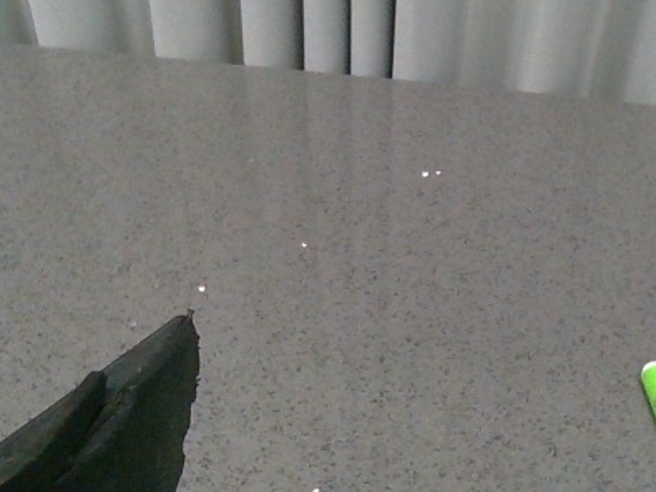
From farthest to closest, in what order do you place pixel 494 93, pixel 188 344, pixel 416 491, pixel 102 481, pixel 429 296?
pixel 494 93 > pixel 429 296 > pixel 416 491 > pixel 188 344 > pixel 102 481

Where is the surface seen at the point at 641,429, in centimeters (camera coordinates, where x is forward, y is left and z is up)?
(33.9, -16.6, -9.7)

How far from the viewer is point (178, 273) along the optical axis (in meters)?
0.458

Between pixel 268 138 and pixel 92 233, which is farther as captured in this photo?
pixel 268 138

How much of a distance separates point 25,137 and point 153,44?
8.54 inches

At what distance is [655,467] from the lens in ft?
1.053

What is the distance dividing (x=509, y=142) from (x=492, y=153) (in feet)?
0.100

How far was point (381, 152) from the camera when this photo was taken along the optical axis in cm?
59.1

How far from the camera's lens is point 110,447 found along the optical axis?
0.080 m

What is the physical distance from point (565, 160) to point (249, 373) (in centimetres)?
34.8

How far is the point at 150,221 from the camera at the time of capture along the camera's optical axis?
509 mm

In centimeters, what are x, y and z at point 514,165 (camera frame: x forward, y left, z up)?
(56.6, -16.4, 7.1)

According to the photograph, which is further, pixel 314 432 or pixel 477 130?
pixel 477 130

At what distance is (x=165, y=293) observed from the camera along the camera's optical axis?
44.3 centimetres

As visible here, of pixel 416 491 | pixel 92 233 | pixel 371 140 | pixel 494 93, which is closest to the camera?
pixel 416 491

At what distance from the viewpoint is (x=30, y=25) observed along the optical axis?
32.41 inches

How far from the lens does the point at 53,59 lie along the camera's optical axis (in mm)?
789

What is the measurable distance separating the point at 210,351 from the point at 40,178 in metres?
0.261

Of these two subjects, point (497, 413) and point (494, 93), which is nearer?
point (497, 413)

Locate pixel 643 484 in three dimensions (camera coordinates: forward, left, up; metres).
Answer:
(0.314, -0.154, -0.116)

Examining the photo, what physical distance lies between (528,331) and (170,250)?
251 millimetres

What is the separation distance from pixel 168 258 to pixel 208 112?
0.239 m

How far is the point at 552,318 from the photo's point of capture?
41.0 cm
